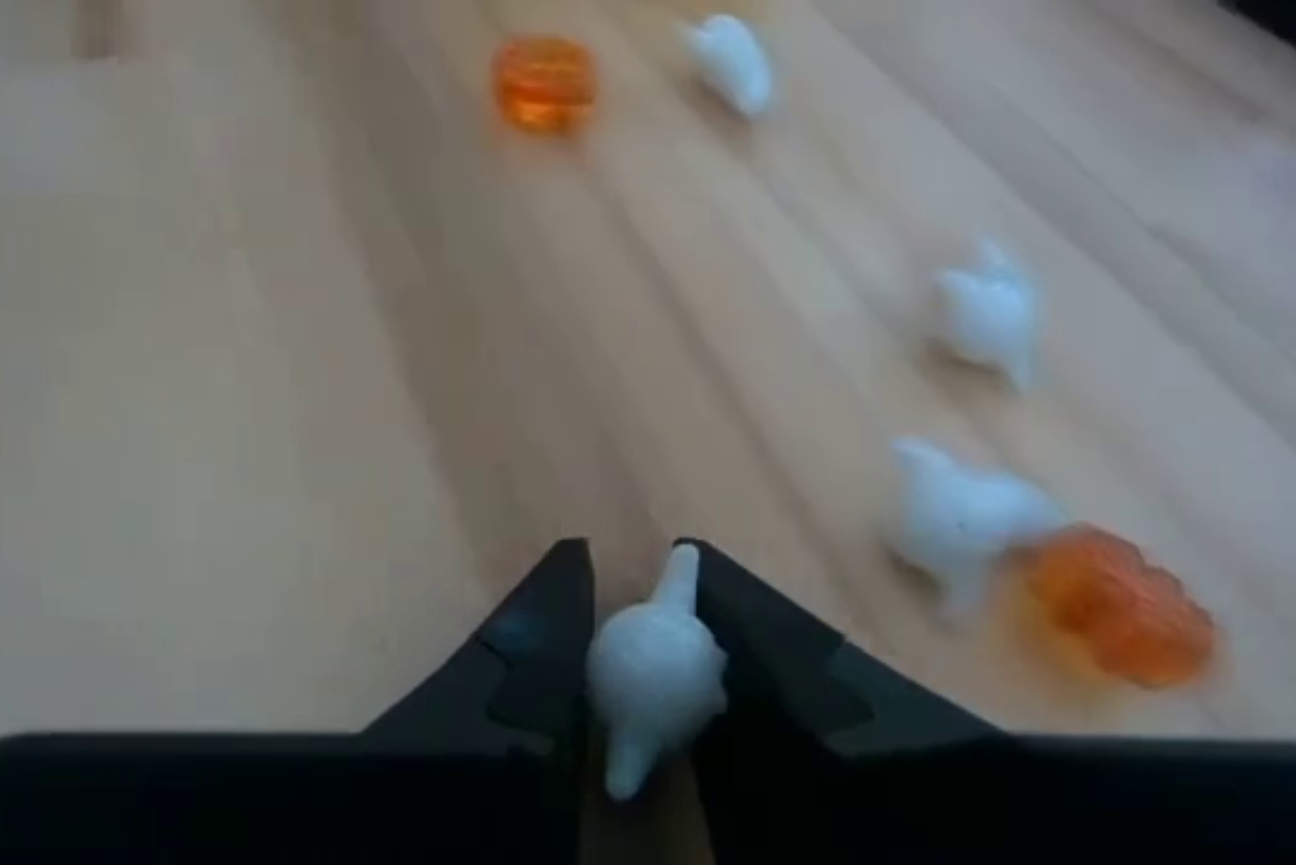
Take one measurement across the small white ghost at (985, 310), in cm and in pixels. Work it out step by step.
Actual size ~ 2.3 cm
Endpoints: (951, 269), (1032, 367)
Size in the image = sqrt((1032 - 951)**2 + (367 - 269)**2) = 127 px
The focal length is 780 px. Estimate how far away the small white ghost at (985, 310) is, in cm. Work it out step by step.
Depth = focal length * actual size / size in the image = 780 * 2.3 / 127 = 14.1 cm
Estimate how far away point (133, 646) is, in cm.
10.3
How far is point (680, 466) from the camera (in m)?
0.13
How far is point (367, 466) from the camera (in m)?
0.12
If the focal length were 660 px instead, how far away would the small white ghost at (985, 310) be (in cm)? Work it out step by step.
Depth = focal length * actual size / size in the image = 660 * 2.3 / 127 = 12.0 cm
